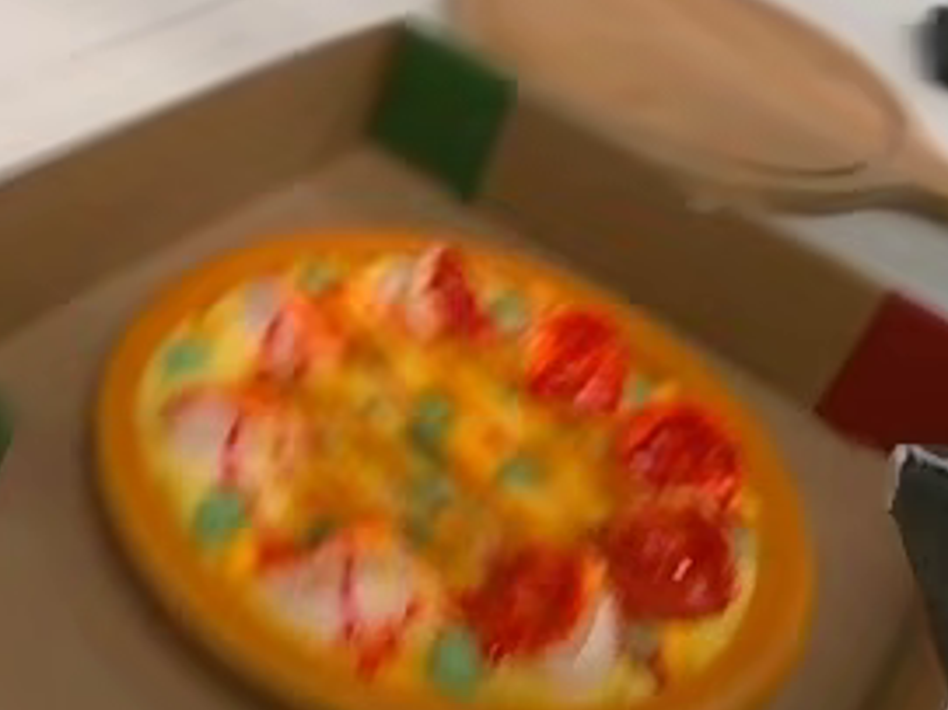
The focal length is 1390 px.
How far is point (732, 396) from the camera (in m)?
0.353
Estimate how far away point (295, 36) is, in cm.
49.4
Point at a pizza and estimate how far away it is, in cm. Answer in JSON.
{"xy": [421, 473], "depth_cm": 31.1}
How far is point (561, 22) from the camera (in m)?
0.531
